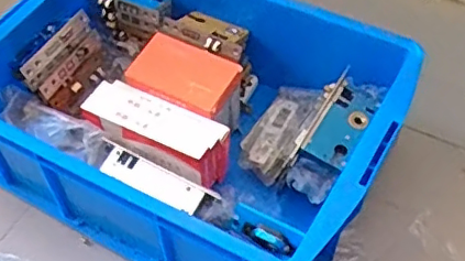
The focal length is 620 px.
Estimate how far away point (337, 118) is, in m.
0.742
